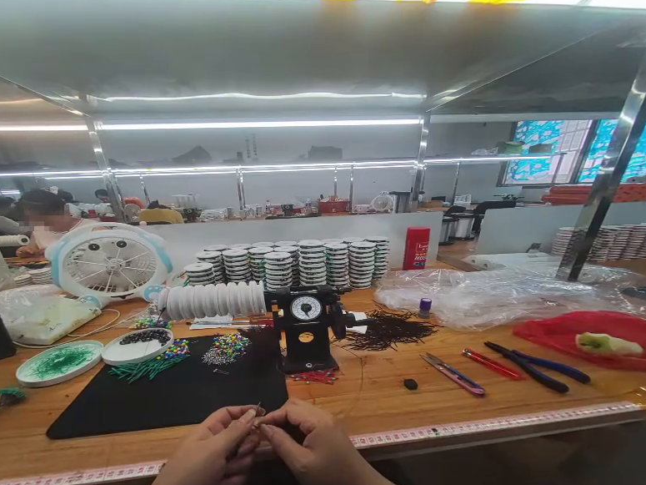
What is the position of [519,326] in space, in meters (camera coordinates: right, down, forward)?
(0.385, 0.224, 0.567)

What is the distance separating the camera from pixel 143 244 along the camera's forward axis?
63.8cm

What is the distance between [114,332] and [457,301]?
0.734 metres

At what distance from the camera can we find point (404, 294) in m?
0.666

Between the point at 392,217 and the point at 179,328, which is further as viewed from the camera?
the point at 392,217

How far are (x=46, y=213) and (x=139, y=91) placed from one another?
3.583 ft

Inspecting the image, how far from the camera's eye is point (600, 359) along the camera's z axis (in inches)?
18.61

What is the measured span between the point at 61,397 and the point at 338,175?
3.726 meters

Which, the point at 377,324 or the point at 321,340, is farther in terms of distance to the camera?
the point at 377,324

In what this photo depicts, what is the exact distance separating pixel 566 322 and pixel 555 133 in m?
4.969

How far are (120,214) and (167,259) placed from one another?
1.654ft

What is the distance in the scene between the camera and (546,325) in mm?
570

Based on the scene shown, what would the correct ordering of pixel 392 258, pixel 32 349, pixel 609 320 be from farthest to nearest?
1. pixel 392 258
2. pixel 609 320
3. pixel 32 349

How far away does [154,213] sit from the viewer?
2142mm

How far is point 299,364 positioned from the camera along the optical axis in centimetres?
41.6

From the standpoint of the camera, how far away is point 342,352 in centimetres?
46.6

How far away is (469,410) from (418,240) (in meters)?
0.616

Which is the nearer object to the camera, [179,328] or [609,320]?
[179,328]

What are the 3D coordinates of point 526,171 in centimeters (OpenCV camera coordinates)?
(359.1, -167.1, 533.8)

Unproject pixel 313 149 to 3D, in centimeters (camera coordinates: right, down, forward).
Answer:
(-11.8, -134.6, 297.5)

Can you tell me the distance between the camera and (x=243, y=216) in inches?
116.37

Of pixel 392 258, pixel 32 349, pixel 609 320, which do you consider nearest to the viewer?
pixel 32 349

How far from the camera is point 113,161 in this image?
2996 mm
